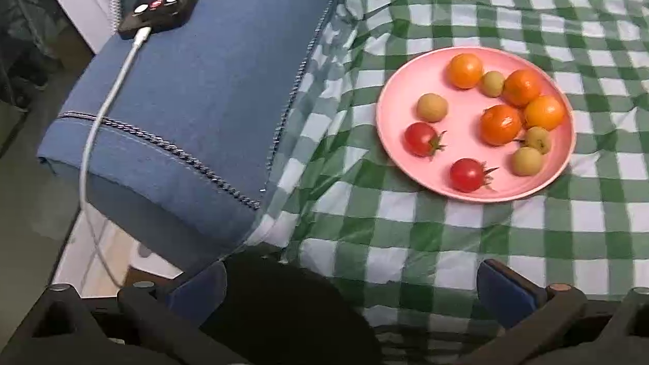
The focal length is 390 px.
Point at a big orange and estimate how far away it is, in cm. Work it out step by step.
Pixel: (500, 125)
Endpoints: (500, 104), (500, 145)
Size in the image = 145 - 104 = 41 px
Physical size ≈ 3.8 cm
Distance = focal length * physical size / size in the image = 390 * 3.8 / 41 = 36.1 cm
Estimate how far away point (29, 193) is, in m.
0.94
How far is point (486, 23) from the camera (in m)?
0.46
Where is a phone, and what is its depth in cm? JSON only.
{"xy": [163, 5], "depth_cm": 29.5}
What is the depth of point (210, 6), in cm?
31.3
